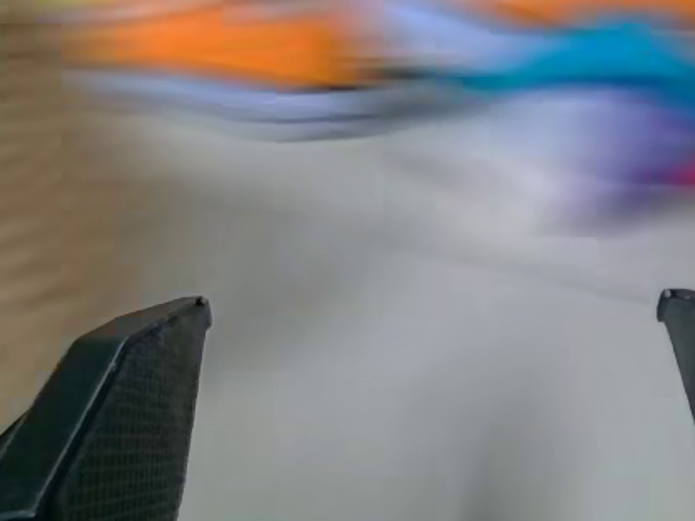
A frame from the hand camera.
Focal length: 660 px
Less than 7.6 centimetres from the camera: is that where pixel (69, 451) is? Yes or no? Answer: Yes
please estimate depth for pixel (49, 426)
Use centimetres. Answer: 6.3 centimetres
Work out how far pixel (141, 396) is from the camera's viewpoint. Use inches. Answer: 2.9 inches
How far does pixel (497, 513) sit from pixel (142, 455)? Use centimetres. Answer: 10.2 centimetres
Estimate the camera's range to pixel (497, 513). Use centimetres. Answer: 15.0 centimetres
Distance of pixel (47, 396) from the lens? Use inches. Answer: 2.6 inches
